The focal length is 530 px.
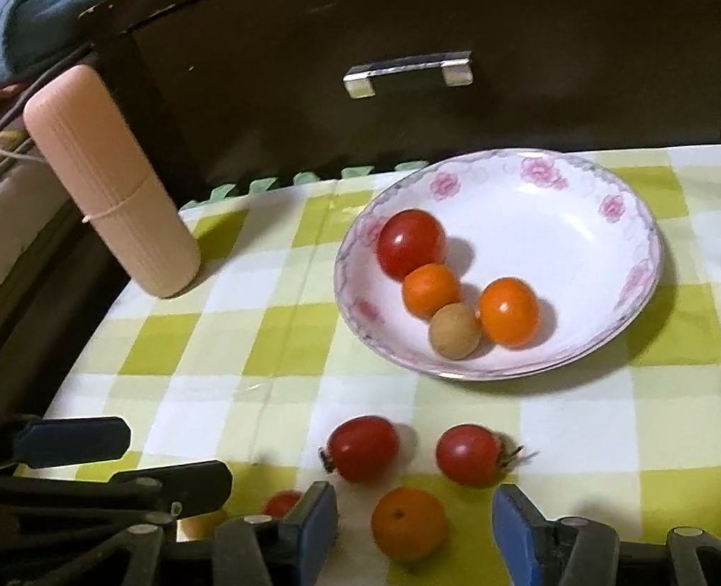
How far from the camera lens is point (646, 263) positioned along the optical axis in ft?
0.794

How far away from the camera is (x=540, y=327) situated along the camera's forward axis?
26.5 centimetres

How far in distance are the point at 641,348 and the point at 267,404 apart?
0.687 feet

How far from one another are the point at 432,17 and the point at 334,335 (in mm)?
226

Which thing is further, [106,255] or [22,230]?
[106,255]

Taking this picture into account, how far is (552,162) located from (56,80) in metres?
0.328

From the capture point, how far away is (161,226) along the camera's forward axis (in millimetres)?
361

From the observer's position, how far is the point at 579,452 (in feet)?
0.718

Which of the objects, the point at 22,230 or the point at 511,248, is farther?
the point at 22,230

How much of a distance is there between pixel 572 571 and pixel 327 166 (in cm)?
41.0

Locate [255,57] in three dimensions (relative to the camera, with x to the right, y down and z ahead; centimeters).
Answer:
(-8.6, -18.8, 38.3)

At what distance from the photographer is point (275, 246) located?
398 millimetres

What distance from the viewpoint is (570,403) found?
0.778 ft

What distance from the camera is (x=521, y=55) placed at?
0.326 meters

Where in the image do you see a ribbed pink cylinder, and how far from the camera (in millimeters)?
[112, 180], 320 millimeters

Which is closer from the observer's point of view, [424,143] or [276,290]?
[276,290]

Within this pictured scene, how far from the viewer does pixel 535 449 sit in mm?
228

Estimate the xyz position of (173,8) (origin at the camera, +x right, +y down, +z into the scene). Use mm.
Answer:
(-153, -233, 362)

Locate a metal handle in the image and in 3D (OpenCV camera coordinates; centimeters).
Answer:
(408, 71), at (3.0, -15.5, 34.4)

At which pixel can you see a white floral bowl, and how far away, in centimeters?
(585, 194), 30.6 centimeters
